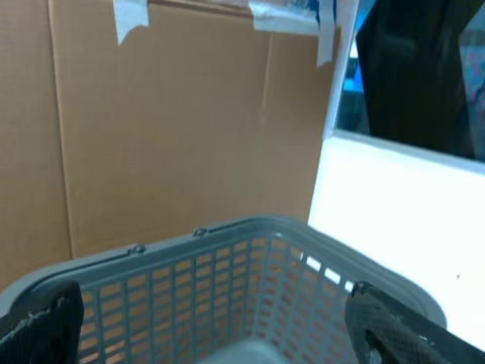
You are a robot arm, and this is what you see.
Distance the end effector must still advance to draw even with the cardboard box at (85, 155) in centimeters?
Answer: About 36.1 centimeters, forward only.
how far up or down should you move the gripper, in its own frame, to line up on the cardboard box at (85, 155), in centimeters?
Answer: It's 9.7 centimeters down in the gripper's frame.
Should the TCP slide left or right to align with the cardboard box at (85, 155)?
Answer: Left, judging by the image.
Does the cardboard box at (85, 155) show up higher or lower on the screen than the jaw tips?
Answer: The cardboard box at (85, 155) is higher in the image.
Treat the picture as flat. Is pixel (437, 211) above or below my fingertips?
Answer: Pixel (437, 211) appears above the fingertips in the picture.
